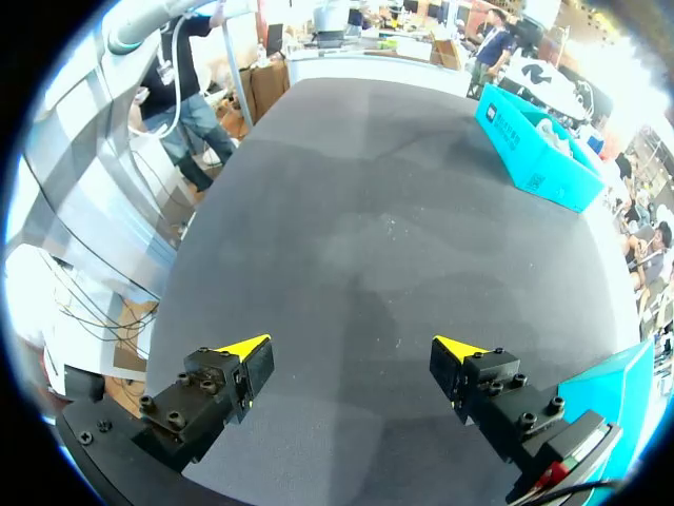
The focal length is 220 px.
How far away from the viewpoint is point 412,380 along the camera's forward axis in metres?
0.222

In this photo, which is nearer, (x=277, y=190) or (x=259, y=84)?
(x=277, y=190)

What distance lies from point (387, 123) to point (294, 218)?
352 millimetres

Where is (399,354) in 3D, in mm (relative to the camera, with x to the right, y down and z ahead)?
(55, 110, 236)

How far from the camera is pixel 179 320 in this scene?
0.240m

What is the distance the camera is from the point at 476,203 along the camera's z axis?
348mm

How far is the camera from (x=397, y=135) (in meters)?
0.440

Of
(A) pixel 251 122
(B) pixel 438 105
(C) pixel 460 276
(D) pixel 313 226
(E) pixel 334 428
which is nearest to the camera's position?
(E) pixel 334 428

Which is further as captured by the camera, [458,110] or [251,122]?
[251,122]

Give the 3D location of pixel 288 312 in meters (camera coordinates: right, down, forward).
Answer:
(-0.078, 0.065, 0.257)

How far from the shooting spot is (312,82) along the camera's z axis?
0.636m

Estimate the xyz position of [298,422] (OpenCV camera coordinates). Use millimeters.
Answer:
(-60, 184, 196)

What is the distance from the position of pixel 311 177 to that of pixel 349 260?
0.579 ft

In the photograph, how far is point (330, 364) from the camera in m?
0.231

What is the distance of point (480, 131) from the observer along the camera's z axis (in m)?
0.497

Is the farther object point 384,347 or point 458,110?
point 458,110

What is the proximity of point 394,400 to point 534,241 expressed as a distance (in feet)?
1.218

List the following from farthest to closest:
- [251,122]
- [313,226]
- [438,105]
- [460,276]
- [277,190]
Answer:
1. [251,122]
2. [438,105]
3. [277,190]
4. [313,226]
5. [460,276]

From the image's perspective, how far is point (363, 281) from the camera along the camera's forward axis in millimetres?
278

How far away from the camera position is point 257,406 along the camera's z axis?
0.659 feet

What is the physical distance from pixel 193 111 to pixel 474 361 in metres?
1.429

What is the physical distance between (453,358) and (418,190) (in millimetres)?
328

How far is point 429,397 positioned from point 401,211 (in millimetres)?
266
